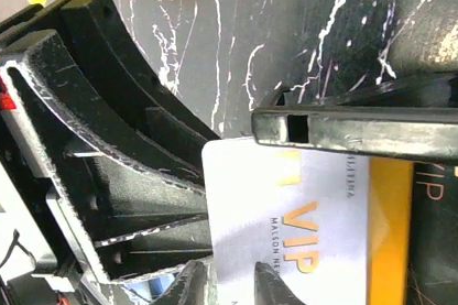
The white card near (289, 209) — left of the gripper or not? No
